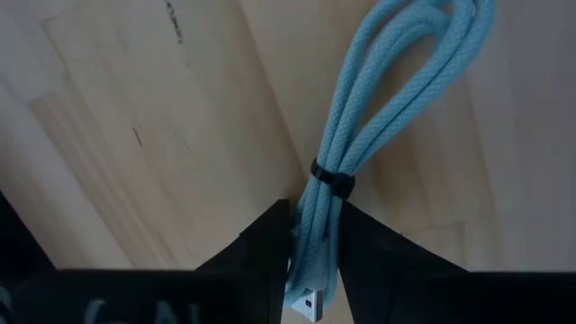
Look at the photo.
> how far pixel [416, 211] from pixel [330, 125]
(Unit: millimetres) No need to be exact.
35 mm
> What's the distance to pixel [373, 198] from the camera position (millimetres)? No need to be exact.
86 mm
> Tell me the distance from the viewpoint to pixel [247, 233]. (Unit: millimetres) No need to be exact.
76 mm
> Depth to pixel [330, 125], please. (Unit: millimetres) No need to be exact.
85 mm
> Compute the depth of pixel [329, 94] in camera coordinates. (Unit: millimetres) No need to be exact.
85 mm
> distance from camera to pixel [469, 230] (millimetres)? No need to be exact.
83 mm
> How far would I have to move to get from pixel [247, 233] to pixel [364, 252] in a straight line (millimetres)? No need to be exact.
31 mm
